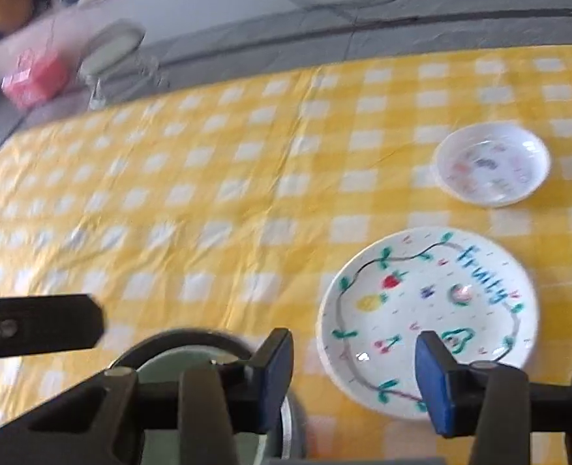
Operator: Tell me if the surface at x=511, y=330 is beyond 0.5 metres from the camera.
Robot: no
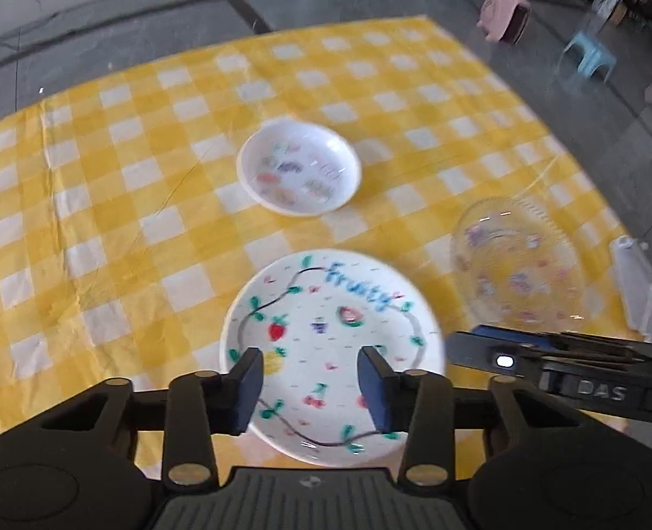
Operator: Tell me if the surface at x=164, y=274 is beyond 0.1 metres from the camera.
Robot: yes
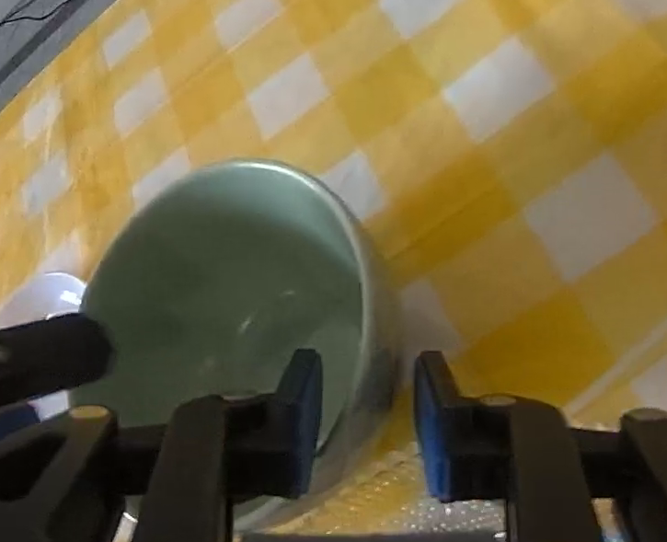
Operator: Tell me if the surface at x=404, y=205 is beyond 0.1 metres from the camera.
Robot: yes
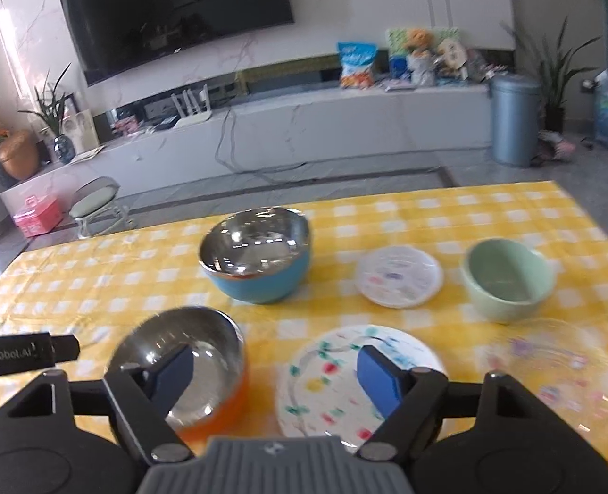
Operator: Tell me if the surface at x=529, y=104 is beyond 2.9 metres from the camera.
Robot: no
